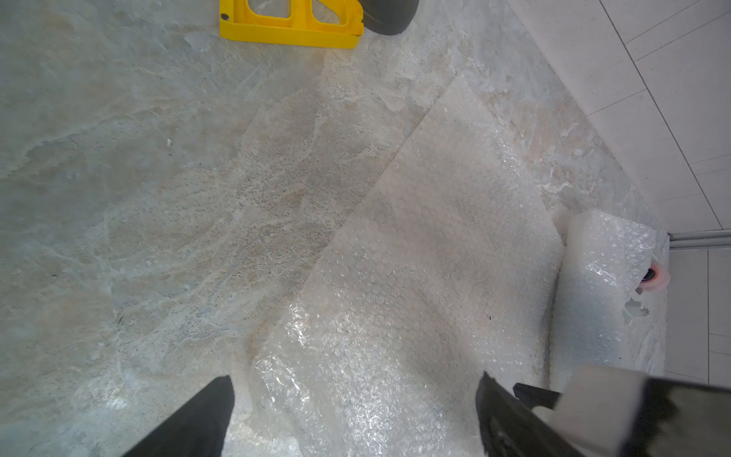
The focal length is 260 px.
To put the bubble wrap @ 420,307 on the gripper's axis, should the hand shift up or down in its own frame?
down
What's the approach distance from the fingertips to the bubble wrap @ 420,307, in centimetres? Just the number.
13.2
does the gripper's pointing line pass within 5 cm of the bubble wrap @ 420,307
No.
